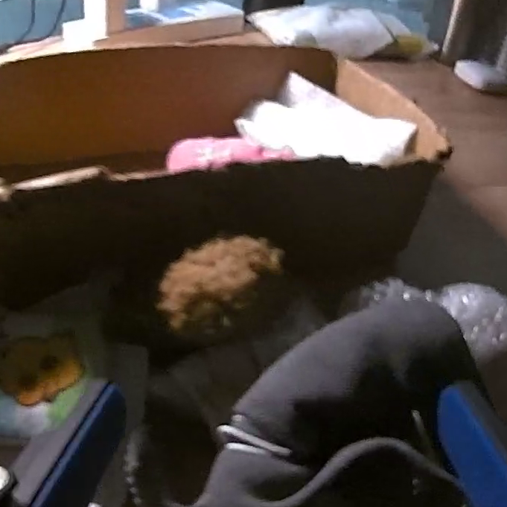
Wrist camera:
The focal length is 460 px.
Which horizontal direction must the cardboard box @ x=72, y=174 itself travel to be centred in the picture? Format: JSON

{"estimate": "right"}

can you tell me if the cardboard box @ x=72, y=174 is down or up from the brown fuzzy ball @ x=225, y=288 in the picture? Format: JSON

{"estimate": "up"}

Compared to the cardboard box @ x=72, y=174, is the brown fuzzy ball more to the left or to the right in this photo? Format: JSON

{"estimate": "right"}

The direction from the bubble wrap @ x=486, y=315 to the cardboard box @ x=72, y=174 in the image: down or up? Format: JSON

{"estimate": "up"}

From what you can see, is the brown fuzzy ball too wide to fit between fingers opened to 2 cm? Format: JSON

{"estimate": true}

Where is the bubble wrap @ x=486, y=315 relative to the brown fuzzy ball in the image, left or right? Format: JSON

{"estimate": "right"}

